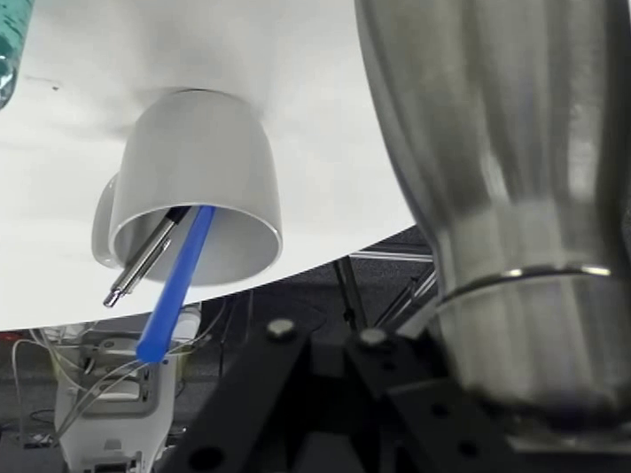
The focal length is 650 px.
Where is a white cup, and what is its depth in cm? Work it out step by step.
Position in the image: (197, 160)
Opposite edges: (120, 170), (278, 203)
Apparent size = √((278 − 120)² + (203 − 170)²) = 161 px
Physical size ≈ 9.1 cm
Distance = focal length × physical size / apparent size = 650 × 9.1 / 161 = 36.7 cm
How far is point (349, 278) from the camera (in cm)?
230.1
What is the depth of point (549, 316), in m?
0.11
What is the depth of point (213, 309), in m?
3.06
